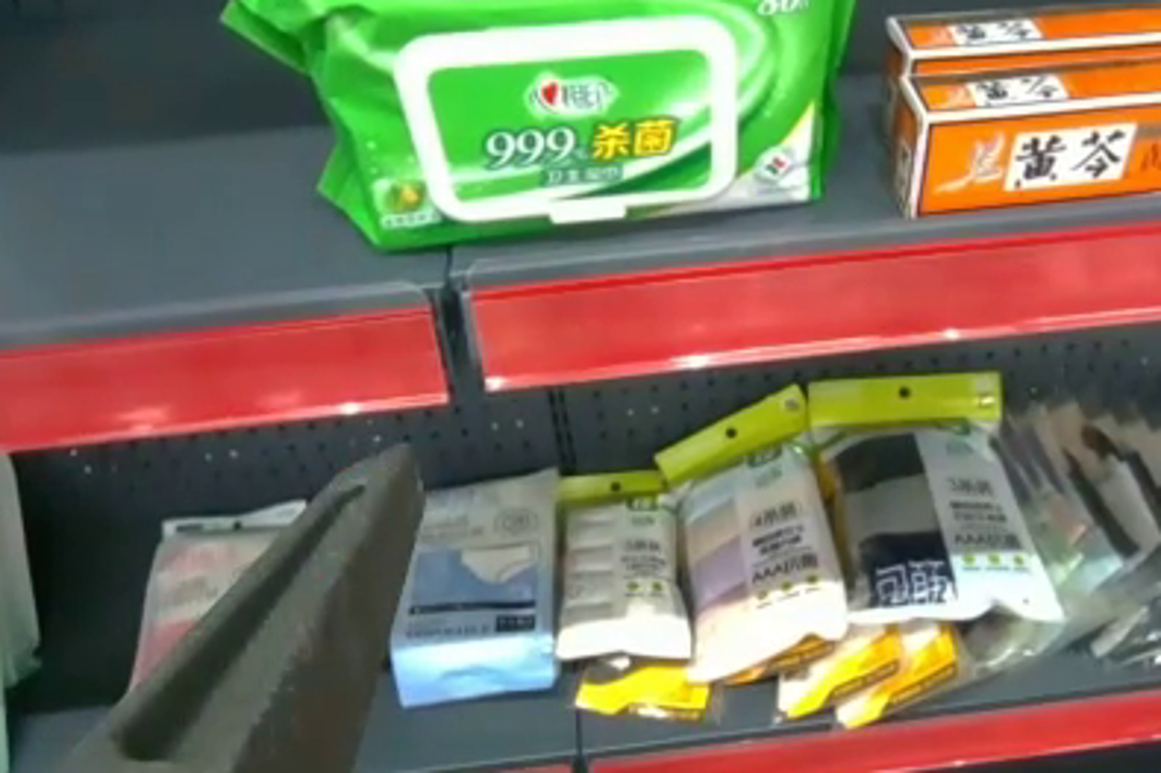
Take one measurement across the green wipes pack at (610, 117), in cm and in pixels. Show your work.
Real size ≈ 18.3 cm
Edges: (330, 117), (830, 117)
Size in the image = 830 − 330 = 500 px
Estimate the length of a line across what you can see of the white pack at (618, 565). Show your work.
Real size ≈ 8.7 cm
Edges: (562, 565), (677, 565)
Size in the image = 677 − 562 = 115 px
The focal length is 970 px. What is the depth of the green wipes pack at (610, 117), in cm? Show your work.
Distance = focal length × real size / size in the image = 970 × 18.3 / 500 = 35.5 cm
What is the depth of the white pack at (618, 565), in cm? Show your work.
Distance = focal length × real size / size in the image = 970 × 8.7 / 115 = 73.4 cm
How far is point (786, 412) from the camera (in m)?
0.766
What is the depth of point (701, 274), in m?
0.373
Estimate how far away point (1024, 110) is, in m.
0.356
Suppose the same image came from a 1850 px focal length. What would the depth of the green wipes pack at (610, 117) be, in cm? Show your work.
Distance = focal length × real size / size in the image = 1850 × 18.3 / 500 = 67.7 cm
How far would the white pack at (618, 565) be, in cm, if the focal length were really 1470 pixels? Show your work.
Distance = focal length × real size / size in the image = 1470 × 8.7 / 115 = 111.2 cm
